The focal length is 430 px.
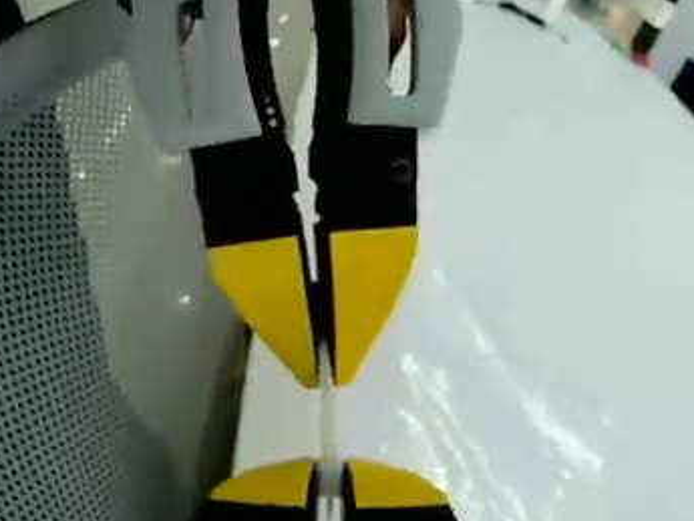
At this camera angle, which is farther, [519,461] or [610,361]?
[610,361]

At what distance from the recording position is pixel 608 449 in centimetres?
21.8

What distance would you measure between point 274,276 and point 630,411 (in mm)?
282

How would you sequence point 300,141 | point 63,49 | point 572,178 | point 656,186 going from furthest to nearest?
1. point 656,186
2. point 572,178
3. point 300,141
4. point 63,49

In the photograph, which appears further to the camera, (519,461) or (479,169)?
(479,169)

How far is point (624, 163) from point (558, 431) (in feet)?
1.439

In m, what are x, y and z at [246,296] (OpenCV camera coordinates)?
(-0.023, 0.009, 0.097)

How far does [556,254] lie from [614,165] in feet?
0.858

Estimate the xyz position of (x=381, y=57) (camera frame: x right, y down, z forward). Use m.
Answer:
(0.008, -0.043, 0.083)

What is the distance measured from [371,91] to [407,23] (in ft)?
0.060

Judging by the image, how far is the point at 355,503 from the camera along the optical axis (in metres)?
0.081

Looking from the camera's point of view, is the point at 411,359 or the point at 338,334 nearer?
the point at 338,334

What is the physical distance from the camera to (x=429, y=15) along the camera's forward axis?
0.260 ft

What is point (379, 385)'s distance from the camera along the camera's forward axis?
21.5 cm

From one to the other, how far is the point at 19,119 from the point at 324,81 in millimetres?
133

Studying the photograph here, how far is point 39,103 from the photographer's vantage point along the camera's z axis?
5.33 inches

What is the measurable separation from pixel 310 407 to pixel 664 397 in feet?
0.912

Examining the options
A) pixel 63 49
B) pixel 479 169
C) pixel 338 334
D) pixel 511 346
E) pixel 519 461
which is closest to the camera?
pixel 338 334

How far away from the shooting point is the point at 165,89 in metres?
0.081

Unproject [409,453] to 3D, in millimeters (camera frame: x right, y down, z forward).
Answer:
(32, 96, 195)

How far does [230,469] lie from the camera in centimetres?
17.9

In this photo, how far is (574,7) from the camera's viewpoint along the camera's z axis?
3.696 metres

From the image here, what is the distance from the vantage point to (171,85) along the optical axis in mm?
81
